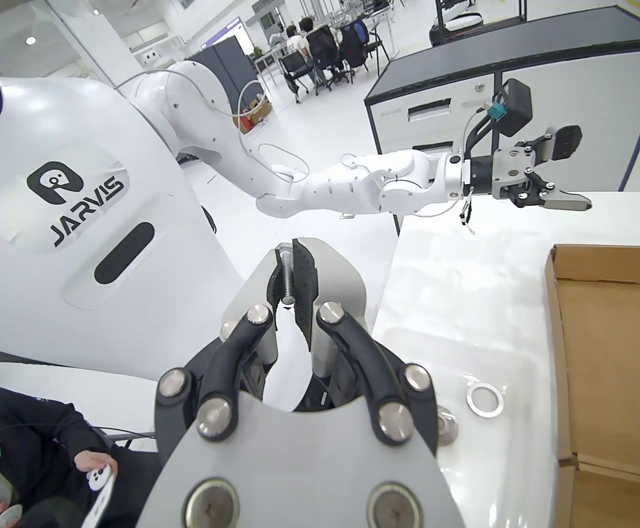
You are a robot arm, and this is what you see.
nearest pick (the tray seen at x=505, y=356, the spot at pixel x=310, y=21) ... The tray seen at x=505, y=356
the desk seen at x=450, y=260 depth ... 20.2 inches
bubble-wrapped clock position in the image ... Bubble-wrapped clock not found
